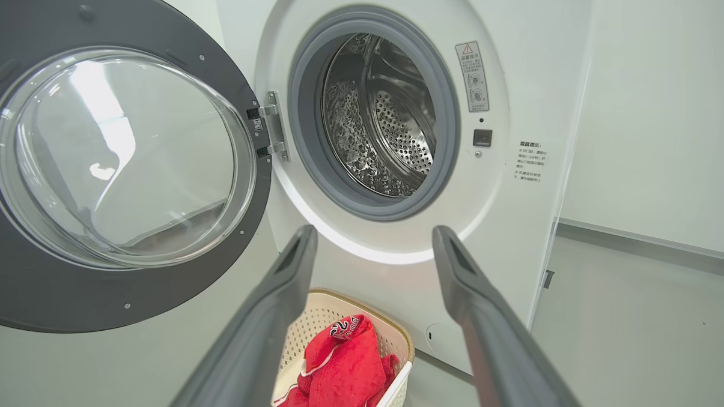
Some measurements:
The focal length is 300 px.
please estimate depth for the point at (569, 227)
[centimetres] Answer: 96.9 centimetres.
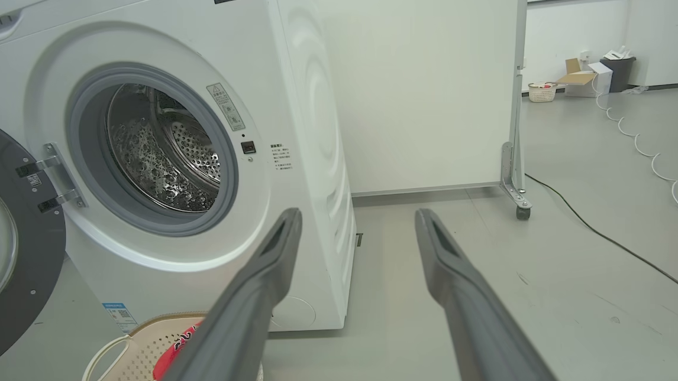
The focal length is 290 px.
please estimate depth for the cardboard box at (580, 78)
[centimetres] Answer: 247.1 centimetres.
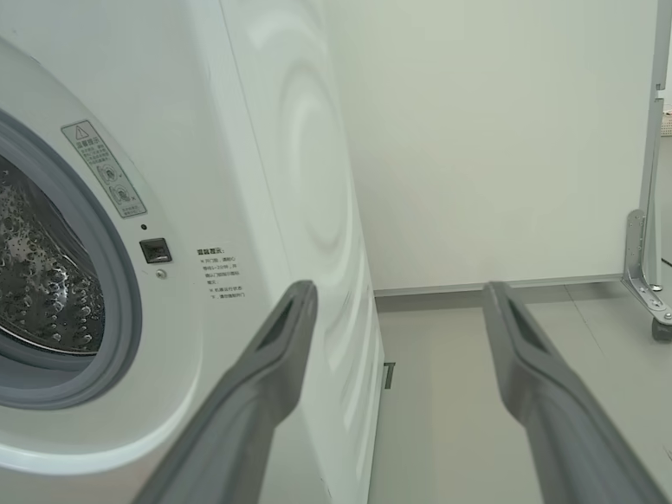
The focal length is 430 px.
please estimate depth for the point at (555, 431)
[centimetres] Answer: 6.7 centimetres.
